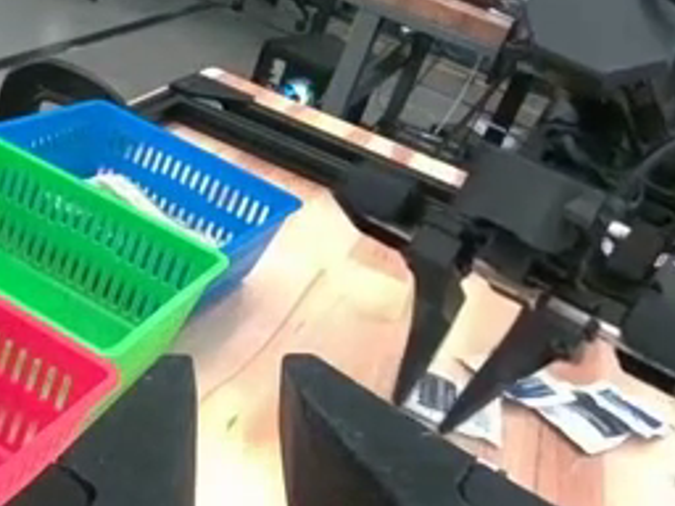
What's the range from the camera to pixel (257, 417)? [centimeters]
around 40.7 centimeters
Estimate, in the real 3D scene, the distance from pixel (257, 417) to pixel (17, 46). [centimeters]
around 324.6 centimeters
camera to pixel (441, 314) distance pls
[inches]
around 17.4 inches
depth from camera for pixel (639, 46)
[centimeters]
around 37.0 centimeters
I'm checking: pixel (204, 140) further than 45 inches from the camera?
no
